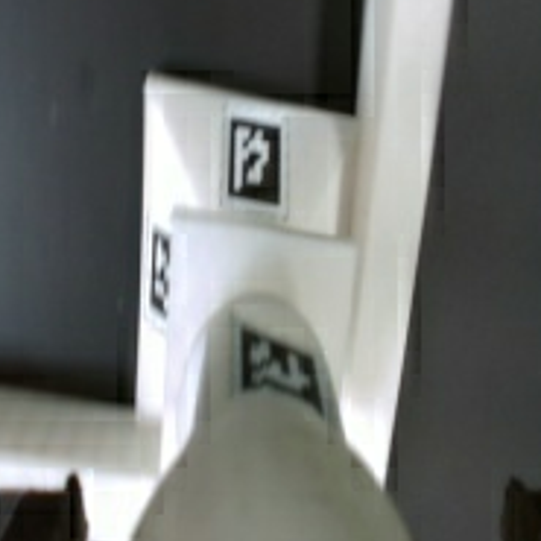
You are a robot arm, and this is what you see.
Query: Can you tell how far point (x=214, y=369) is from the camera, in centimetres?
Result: 11.0 centimetres
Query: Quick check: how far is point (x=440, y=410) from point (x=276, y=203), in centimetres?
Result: 10.9 centimetres
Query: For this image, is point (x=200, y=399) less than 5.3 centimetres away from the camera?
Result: No
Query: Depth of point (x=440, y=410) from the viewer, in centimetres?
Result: 22.7 centimetres
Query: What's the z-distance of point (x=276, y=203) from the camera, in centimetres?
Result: 17.5 centimetres
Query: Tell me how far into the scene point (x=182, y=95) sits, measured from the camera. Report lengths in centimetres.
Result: 17.6 centimetres
